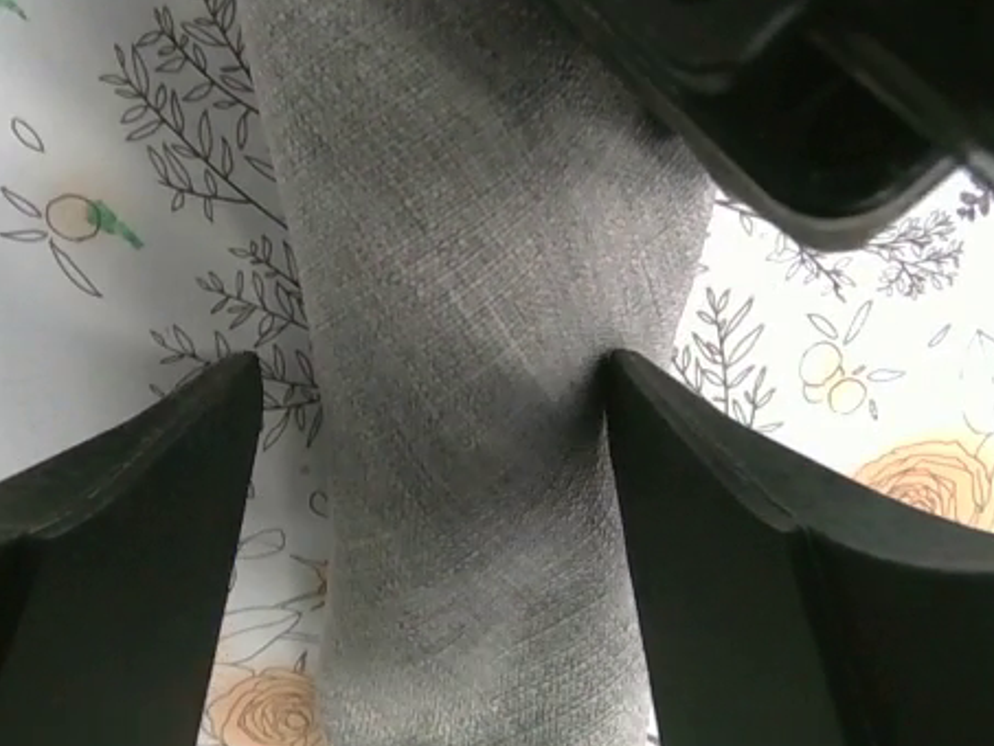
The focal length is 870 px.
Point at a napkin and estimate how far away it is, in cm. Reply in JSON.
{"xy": [461, 275], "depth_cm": 12.3}
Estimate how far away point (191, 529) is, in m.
0.11
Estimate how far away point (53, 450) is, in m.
0.15
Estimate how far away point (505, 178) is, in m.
0.12
